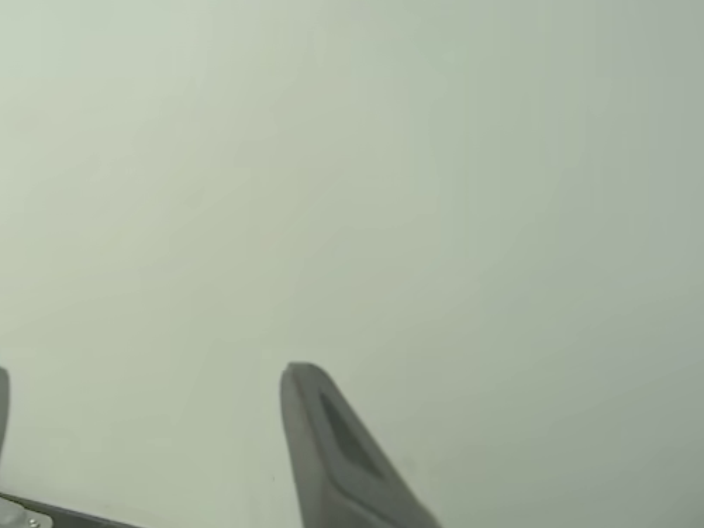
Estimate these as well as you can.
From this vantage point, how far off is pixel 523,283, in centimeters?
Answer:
56.1 centimeters
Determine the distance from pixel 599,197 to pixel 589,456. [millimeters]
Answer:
206 millimeters
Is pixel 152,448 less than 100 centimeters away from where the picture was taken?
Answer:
Yep
